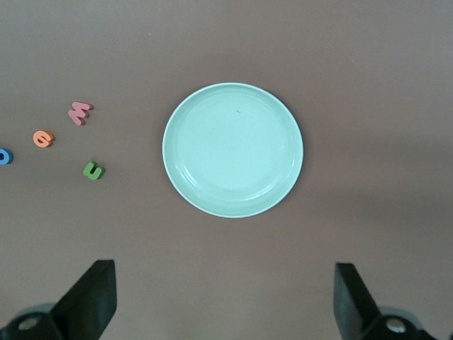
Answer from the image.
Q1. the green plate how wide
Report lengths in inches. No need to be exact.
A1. 8 inches

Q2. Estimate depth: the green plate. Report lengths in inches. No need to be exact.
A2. 22 inches

